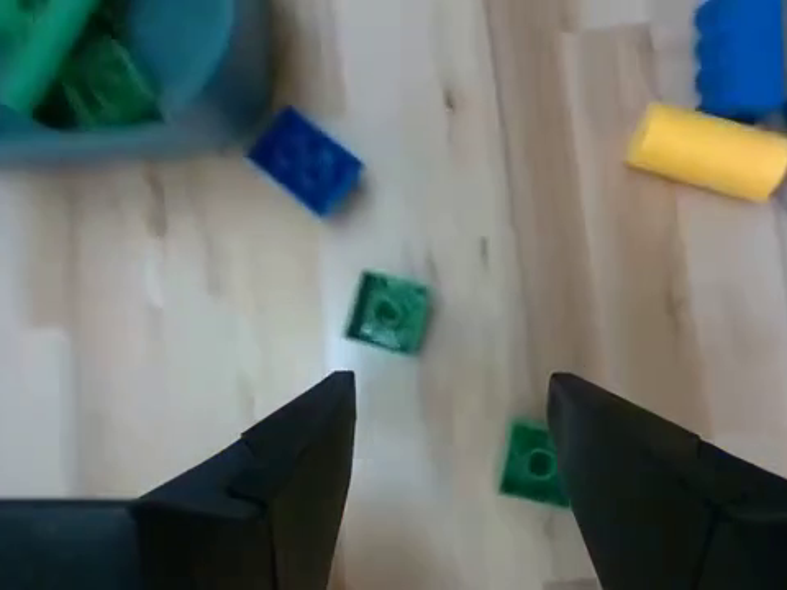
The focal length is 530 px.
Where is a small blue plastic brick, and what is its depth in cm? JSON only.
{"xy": [299, 156], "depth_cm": 24.4}
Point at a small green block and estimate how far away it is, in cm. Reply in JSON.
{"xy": [391, 305], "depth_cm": 23.8}
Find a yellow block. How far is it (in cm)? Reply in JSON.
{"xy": [712, 153], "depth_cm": 22.9}
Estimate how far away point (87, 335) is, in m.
0.265
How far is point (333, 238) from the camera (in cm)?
26.2
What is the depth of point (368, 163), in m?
0.264
